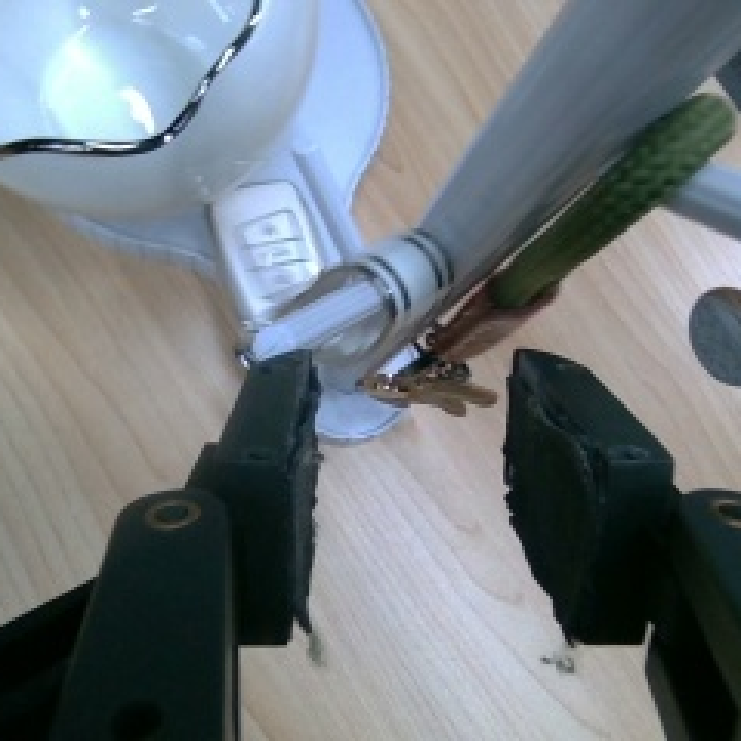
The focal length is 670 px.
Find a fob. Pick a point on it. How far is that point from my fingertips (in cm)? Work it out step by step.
Where the fingertips would meet: at (412, 409), depth ≈ 11.2 cm
Fob: at (267, 248), depth ≈ 27.0 cm
Forward = object depth − fingertip depth = 27.0 − 11.2 = 15.8 cm
Right of the fingertips ≈ -4.6 cm
Down from the fingertips ≈ -5.5 cm
Total distance = √(forward² + right² + down²) = √(15.8² + (-4.6)² + (-5.5)²) = 17.4 cm
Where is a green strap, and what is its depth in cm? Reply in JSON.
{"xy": [690, 131], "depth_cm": 9.2}
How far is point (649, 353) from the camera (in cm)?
31.0
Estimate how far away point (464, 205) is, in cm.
12.5
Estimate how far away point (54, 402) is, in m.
0.256
